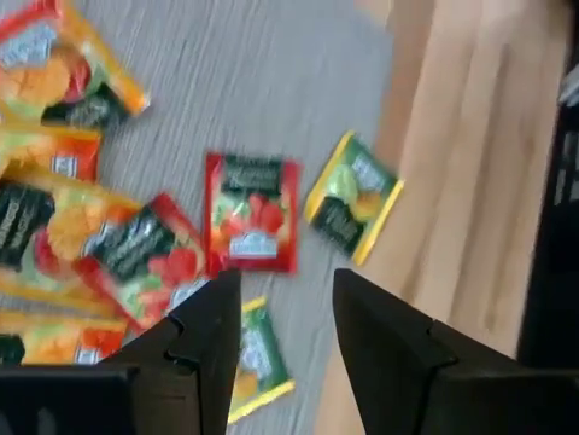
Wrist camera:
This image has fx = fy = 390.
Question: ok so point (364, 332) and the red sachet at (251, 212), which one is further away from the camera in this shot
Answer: red sachet at (251, 212)

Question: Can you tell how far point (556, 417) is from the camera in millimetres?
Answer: 40

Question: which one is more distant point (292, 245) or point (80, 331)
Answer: point (292, 245)

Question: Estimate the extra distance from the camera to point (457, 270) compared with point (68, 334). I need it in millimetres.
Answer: 146

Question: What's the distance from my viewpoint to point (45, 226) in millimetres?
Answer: 193

